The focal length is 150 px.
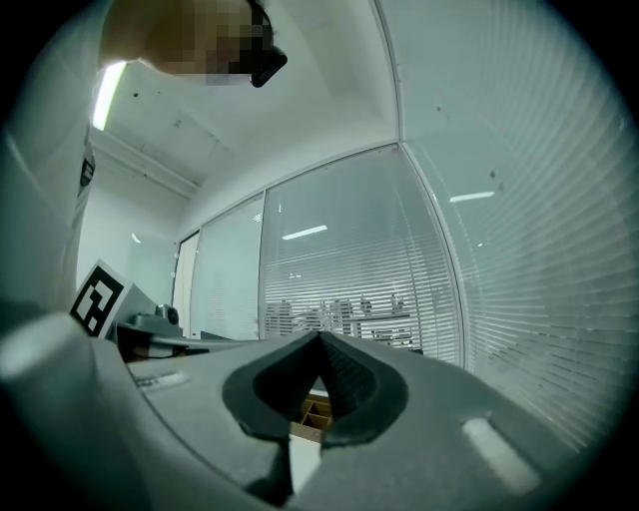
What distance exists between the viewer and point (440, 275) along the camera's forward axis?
61.0 cm

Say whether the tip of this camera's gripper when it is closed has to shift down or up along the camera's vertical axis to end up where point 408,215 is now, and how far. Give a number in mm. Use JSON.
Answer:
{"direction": "up", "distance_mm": 257}

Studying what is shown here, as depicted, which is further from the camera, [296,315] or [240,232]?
[240,232]

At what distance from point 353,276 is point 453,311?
1.734 ft

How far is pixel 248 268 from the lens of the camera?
3.483 feet

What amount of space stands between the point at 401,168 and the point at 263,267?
3.761 ft

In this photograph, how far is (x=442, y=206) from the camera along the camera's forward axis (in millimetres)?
608

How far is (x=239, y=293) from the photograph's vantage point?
3.386 feet

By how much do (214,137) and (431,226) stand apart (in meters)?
2.622

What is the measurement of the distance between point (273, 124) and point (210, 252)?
1774 millimetres

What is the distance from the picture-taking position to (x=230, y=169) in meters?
1.678

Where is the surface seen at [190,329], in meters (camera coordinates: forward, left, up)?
(1.185, 1.373, -0.821)

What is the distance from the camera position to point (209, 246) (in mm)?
1386

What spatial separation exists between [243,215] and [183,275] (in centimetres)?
123.4

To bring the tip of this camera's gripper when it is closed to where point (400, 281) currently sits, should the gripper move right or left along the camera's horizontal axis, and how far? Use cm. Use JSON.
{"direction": "right", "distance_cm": 40.2}

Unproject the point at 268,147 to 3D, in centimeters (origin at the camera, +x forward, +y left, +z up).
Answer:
(144.9, 59.2, 118.9)

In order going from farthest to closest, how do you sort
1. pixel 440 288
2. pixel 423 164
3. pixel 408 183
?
1. pixel 408 183
2. pixel 423 164
3. pixel 440 288

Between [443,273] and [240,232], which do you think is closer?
[443,273]

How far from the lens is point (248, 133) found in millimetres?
1601

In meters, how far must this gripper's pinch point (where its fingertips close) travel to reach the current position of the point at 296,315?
0.803

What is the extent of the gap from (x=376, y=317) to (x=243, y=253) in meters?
1.054

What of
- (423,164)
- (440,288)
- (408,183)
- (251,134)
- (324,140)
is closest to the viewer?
(440,288)

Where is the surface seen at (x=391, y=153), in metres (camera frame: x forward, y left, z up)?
(0.879, -0.497, 0.690)

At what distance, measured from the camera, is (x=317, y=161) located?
1.085 m

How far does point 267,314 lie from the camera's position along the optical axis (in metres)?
0.902

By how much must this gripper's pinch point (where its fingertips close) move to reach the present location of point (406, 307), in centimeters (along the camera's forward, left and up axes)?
(53.1, -42.0, -21.4)

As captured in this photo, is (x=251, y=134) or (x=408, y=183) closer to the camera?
(x=408, y=183)
